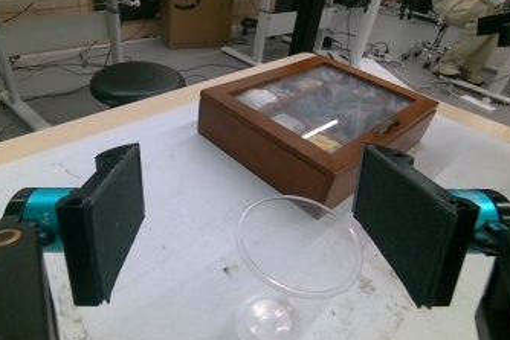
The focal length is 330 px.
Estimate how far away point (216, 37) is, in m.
2.73
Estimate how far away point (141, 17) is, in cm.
263.3
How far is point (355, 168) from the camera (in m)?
0.33
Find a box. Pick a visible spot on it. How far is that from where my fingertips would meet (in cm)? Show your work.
Where the fingertips would meet: at (250, 179), depth ≈ 11.2 cm
Box: at (196, 11), depth ≈ 253.3 cm
Ahead = object depth - fingertip depth = 253.3 - 11.2 = 242.1 cm
Right of the fingertips ≈ -18.3 cm
Down from the fingertips ≈ -115.1 cm
Total distance = sqrt(ahead^2 + right^2 + down^2) = sqrt(242.1^2 + (-18.3)^2 + (-115.1)^2) = 268.7 cm
